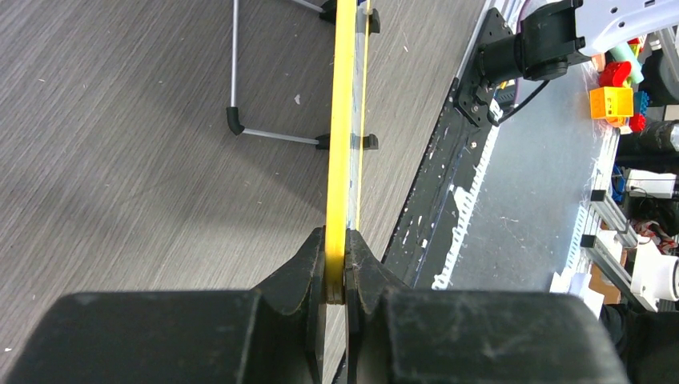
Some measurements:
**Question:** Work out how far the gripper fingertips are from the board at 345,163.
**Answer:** 4.6 centimetres

